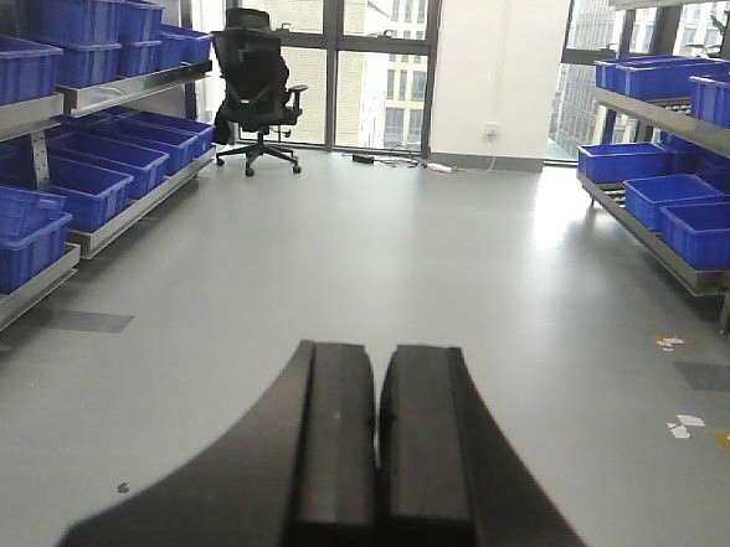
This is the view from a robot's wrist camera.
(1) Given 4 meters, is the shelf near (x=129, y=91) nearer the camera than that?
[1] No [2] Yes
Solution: [2] Yes
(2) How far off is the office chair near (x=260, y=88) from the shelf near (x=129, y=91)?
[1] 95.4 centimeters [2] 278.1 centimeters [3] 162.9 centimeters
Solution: [3] 162.9 centimeters
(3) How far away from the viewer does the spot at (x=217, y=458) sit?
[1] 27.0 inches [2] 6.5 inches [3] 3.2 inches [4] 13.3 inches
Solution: [3] 3.2 inches
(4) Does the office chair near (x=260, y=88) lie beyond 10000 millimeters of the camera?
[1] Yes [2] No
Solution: [2] No
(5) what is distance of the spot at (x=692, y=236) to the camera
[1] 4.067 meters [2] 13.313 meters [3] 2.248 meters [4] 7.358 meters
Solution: [3] 2.248 meters
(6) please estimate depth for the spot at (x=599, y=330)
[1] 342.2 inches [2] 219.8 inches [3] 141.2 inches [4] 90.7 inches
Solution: [4] 90.7 inches
